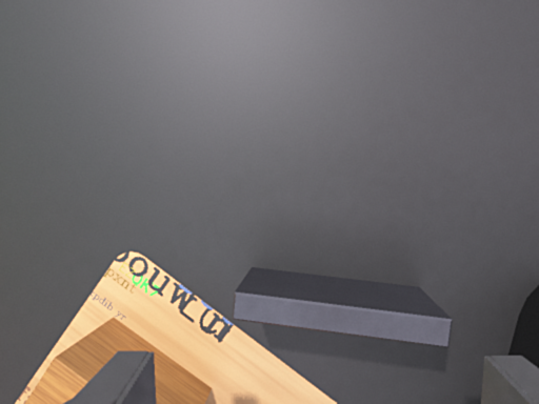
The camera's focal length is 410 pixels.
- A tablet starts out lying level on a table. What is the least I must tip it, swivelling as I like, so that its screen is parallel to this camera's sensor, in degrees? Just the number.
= 7
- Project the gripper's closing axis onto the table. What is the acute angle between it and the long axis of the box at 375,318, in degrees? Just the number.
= 6
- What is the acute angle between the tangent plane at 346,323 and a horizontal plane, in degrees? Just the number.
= 0
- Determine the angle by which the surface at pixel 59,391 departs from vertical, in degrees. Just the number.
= 90
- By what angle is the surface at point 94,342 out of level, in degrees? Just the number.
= 90
